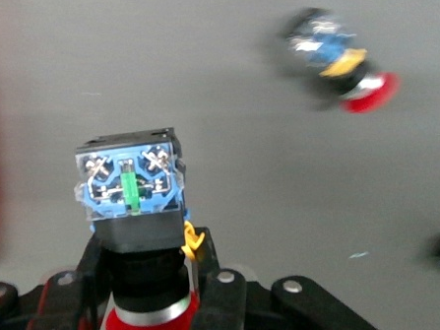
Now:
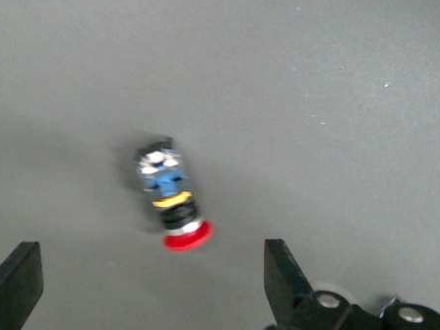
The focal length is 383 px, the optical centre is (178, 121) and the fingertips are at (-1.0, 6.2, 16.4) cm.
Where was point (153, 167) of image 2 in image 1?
[307, 40]
